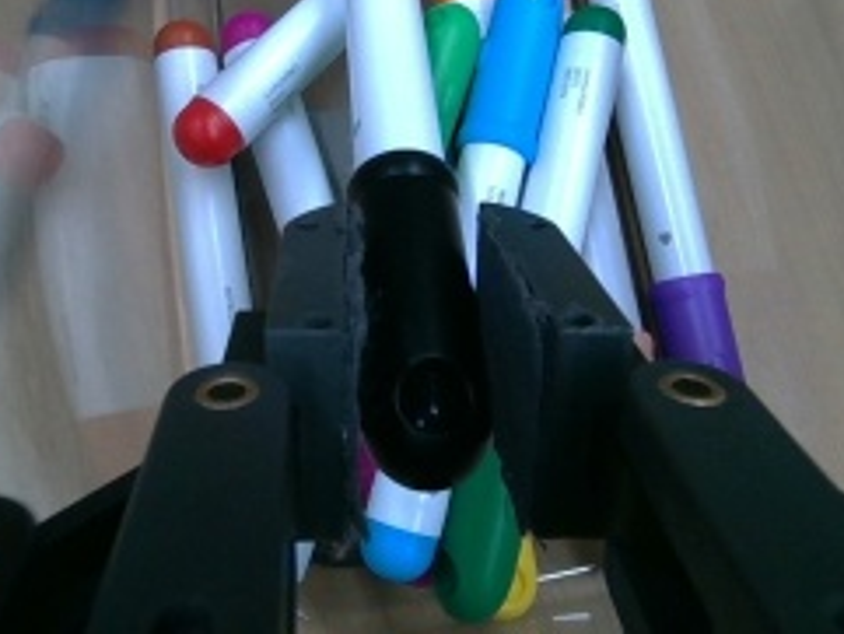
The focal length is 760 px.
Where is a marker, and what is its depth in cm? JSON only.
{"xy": [695, 331], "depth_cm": 17.6}
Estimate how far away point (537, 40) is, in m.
0.174
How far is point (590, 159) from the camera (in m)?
0.170
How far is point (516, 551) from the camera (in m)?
0.147
